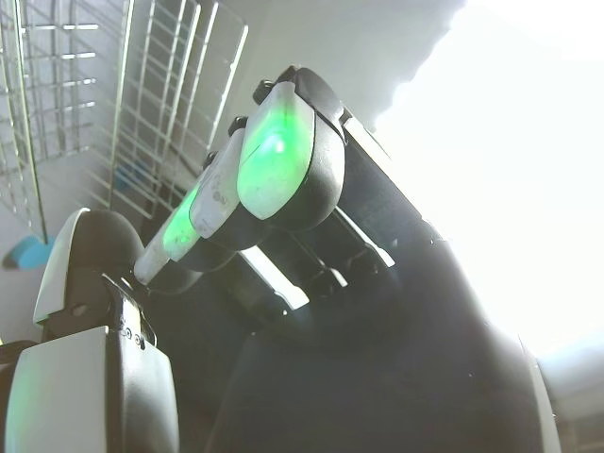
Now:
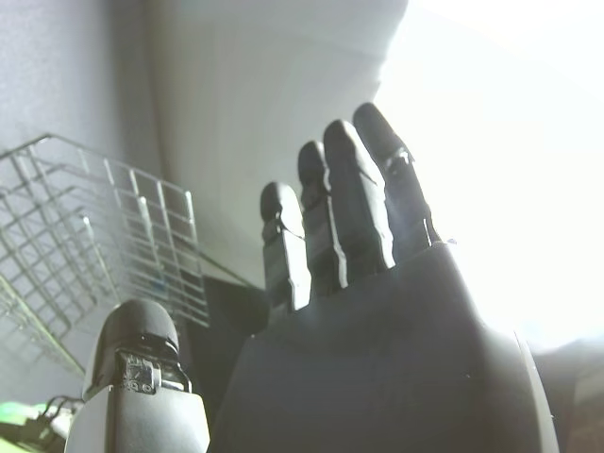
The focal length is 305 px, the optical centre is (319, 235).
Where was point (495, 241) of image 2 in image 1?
[487, 235]
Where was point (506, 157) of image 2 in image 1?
[530, 151]
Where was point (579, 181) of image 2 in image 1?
[581, 199]
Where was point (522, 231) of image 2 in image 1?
[513, 233]
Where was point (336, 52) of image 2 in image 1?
out of view
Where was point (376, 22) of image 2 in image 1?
out of view
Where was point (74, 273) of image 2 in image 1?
[54, 99]
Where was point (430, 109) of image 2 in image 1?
[483, 77]
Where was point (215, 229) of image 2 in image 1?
[215, 135]
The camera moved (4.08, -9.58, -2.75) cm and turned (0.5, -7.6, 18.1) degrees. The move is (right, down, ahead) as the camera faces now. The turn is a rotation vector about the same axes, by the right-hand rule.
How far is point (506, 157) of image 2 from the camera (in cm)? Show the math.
In image 1: (530, 151)
Lens distortion: small
Corrected for the turn = (530, 151) rotated by (-0.5, 7.6, -18.1) degrees = (553, 71)
Disparity in y = 71 - 157 = -86 px
Pixels from centre = 71 - 235 = -164 px
Depth = (focal length · move down - pixels from centre · move ahead) / disparity = (305 · (-9.58) - (-164) · (-2.75)) / (-86) = (-2921.9 - 451) / (-86) = -3372.9 / (-86) = 39.2 cm
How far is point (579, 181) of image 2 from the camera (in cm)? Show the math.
In image 1: (581, 199)
Lens distortion: small
Corrected for the turn = (581, 199) rotated by (-0.5, 7.6, -18.1) degrees = (631, 100)
Disparity in y = 100 - 181 = -81 px
Pixels from centre = 100 - 235 = -135 px
Depth = (focal length · move down - pixels from centre · move ahead) / disparity = (305 · (-9.58) - (-135) · (-2.75)) / (-81) = (-2921.9 - 371.25) / (-81) = -3293.15 / (-81) = 40.7 cm
